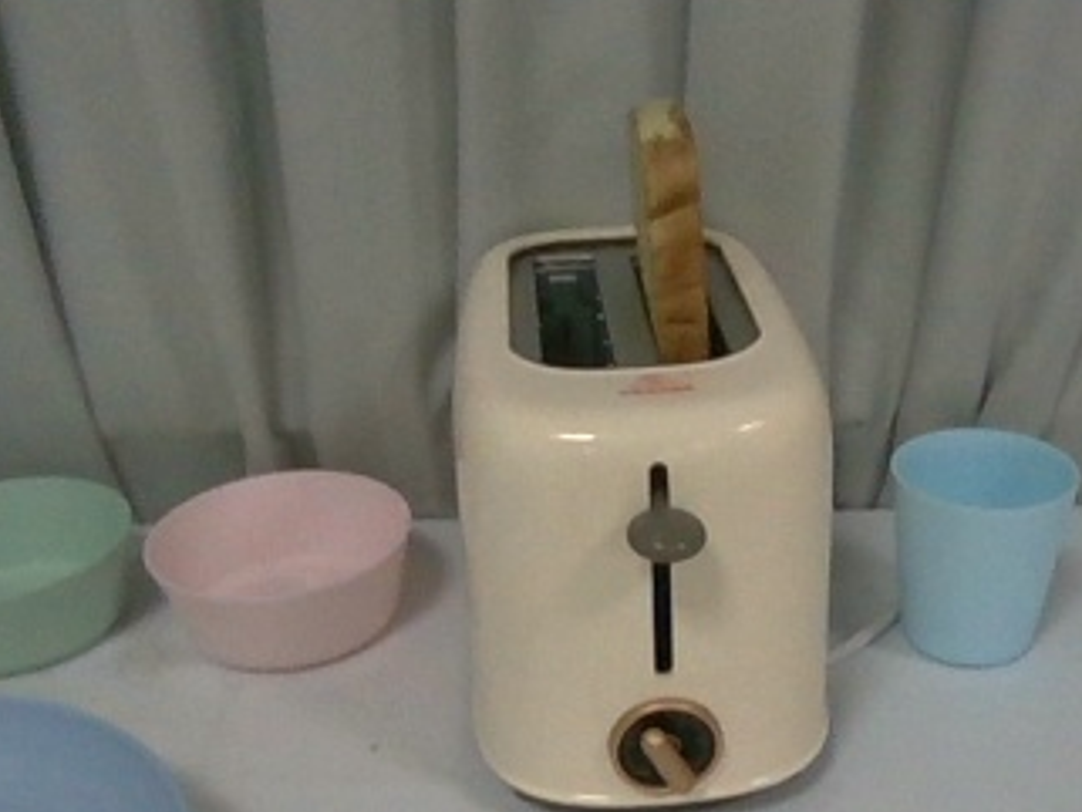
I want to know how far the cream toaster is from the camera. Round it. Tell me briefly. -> About 43 cm.
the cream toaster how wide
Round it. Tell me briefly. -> Something like 12 cm.
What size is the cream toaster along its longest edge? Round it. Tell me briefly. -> 18 cm, roughly.
